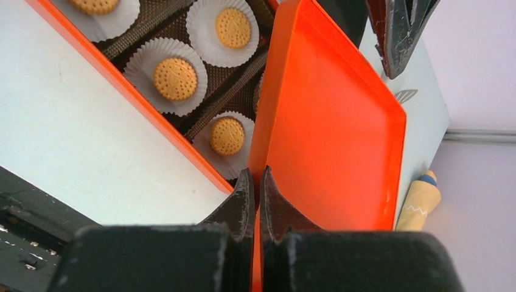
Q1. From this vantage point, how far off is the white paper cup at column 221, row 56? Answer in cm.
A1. 32.4 centimetres.

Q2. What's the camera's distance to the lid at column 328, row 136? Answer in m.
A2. 0.214 metres.

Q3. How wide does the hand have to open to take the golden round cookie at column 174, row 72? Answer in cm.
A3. 4.7 centimetres.

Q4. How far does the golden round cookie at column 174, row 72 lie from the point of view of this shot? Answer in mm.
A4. 292 millimetres.

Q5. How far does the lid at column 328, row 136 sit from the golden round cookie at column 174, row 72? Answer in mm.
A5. 185 millimetres.

